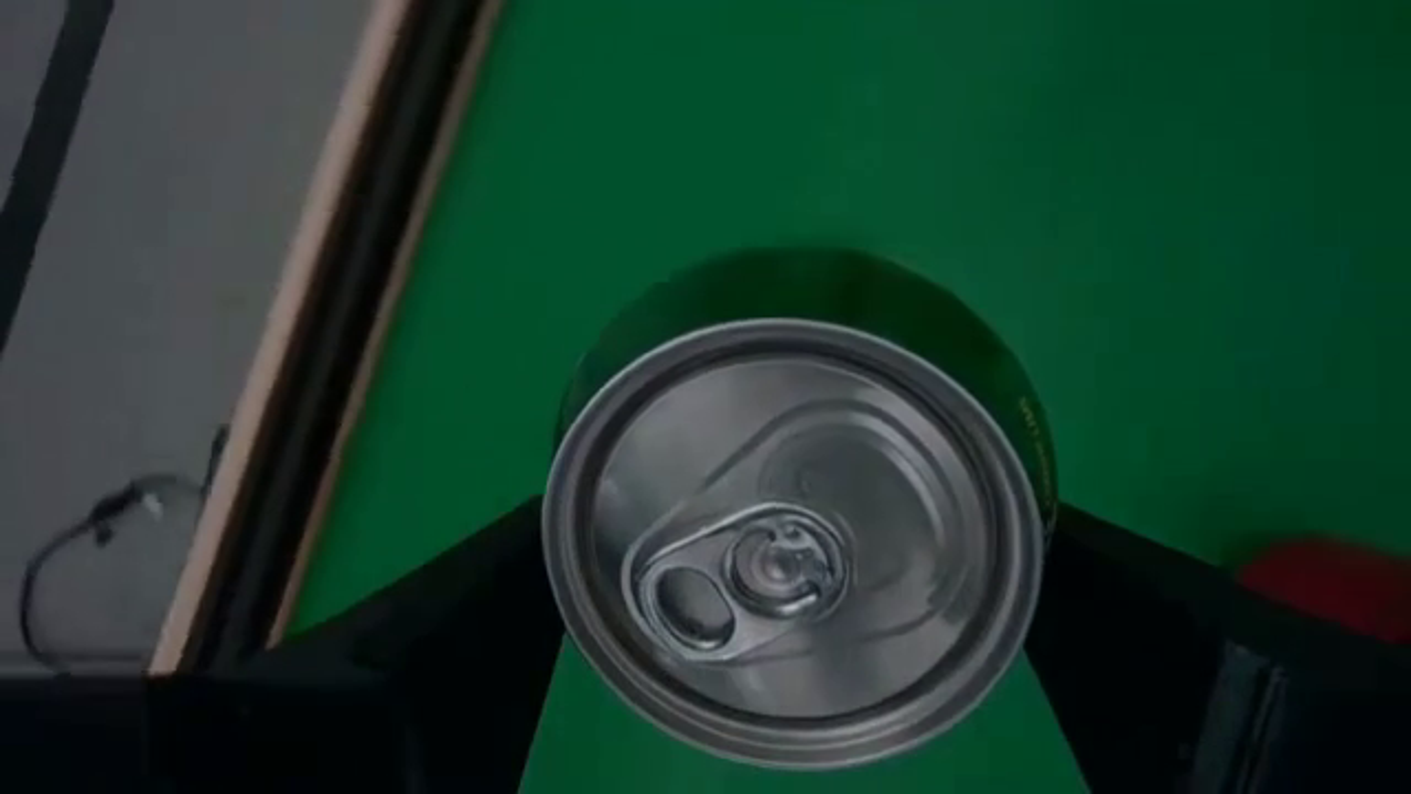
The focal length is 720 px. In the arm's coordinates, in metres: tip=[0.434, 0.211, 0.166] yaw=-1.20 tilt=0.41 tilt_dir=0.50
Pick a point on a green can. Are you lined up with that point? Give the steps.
Green can: at (799, 541)
Where the gripper would land: (776, 529)
Gap right in the picture ≈ 0.002 m
Gap up in the picture ≈ 0.002 m
Picture right, in the arm's axes = (cos(yaw), sin(yaw)) = (cos(-1.20), sin(-1.20)) = (0.362, -0.932)
Picture up, in the arm's axes = (-sin(yaw), cos(yaw)) = (0.932, 0.362)
Move = gap right * picture right + gap up * picture up = 0.002 * (0.362, -0.932) + 0.002 * (0.932, 0.362) = (0.003, -0.001) m
Target = tip + move = (0.434, 0.211) + (0.003, -0.001) = (0.437, 0.210) m
Distance to move = sqrt(0.003^2 + (-0.001)^2) = 0.003 m
Lined up (within 0.02 m)? 0.003 < 0.02, so yes
